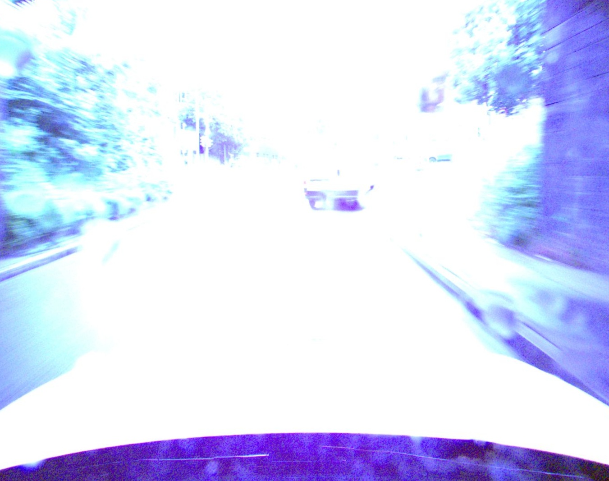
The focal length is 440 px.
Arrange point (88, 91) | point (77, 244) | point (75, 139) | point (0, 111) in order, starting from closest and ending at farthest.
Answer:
1. point (0, 111)
2. point (77, 244)
3. point (75, 139)
4. point (88, 91)

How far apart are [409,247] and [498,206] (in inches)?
87.5

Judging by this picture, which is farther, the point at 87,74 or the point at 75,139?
the point at 87,74

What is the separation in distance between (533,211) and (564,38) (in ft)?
9.09

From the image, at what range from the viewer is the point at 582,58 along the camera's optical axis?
5699mm

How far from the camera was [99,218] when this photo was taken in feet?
33.0

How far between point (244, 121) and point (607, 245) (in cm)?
6690

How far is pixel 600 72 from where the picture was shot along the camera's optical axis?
5411 mm

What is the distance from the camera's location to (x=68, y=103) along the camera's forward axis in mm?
10577

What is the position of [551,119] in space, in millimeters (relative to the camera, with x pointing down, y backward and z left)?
(-1877, -6605, -3788)

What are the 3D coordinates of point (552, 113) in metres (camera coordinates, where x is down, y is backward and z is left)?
(-1.94, -6.53, -3.76)

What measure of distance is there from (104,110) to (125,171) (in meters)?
2.12

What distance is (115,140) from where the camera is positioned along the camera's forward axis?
1513 centimetres

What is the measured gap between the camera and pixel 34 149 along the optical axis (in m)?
9.66

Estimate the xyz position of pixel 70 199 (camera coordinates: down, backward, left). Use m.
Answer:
(-0.91, -9.15, 4.98)

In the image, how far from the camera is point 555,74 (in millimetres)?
6422

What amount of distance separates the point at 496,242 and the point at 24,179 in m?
9.11

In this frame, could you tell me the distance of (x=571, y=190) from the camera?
243 inches

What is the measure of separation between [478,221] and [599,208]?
3.42 meters

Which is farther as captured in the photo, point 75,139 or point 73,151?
point 75,139

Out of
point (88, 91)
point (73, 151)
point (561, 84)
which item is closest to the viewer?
point (561, 84)

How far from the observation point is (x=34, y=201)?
7965 mm

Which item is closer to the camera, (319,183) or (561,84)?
(561,84)
